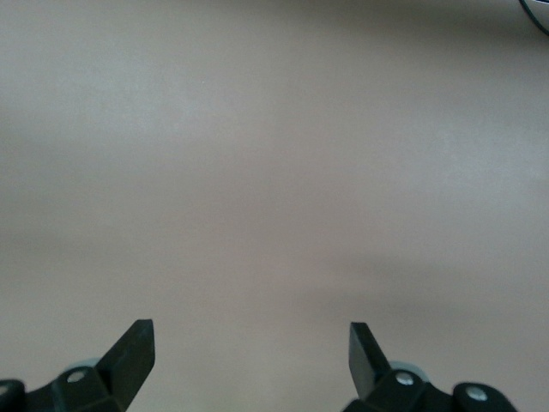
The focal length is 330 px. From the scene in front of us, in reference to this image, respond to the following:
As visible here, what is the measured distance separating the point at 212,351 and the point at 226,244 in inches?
8.46

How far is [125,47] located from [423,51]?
0.509 m

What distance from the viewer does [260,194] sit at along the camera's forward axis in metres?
0.600

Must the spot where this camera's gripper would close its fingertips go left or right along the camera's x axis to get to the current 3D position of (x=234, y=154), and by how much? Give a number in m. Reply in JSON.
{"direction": "left", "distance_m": 0.064}

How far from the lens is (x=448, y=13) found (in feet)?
1.825

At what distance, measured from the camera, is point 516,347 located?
0.641m

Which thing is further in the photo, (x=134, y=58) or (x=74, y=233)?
(x=74, y=233)

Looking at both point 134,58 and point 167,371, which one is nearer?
point 134,58

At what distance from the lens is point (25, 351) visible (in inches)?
24.97

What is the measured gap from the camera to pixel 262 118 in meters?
0.581

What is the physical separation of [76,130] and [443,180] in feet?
2.165

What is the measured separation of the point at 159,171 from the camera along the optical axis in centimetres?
59.1

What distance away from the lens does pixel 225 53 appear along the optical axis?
22.19 inches

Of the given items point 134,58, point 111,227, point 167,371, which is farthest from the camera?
point 167,371

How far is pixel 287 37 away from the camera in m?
0.561

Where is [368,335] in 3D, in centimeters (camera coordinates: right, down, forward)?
(3.7, 5.1, 13.3)

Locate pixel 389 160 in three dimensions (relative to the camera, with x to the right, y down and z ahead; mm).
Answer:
(203, -83, 592)

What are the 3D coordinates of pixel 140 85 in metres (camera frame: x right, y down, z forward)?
(-0.235, -0.211, 0.570)

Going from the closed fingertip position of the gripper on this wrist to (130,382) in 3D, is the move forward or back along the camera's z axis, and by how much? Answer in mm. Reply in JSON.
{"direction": "back", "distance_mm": 38}

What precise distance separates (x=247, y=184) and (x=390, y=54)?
333 mm

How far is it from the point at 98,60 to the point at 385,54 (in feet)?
1.616

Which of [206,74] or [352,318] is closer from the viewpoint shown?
[206,74]

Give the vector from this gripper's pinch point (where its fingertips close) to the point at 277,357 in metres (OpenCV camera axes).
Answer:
(0.013, 0.232, 0.478)

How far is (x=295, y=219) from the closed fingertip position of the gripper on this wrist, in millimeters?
447

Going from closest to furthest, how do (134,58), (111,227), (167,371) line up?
(134,58)
(111,227)
(167,371)

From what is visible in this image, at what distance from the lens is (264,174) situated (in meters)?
0.595
